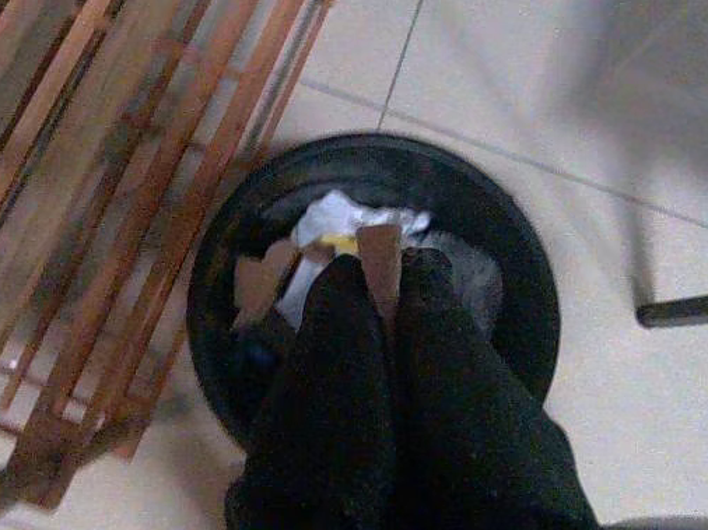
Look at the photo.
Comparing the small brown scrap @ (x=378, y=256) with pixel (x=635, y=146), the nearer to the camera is the small brown scrap @ (x=378, y=256).
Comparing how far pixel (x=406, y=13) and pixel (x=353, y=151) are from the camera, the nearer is pixel (x=353, y=151).
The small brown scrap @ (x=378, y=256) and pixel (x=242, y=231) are 15.5 inches apart.
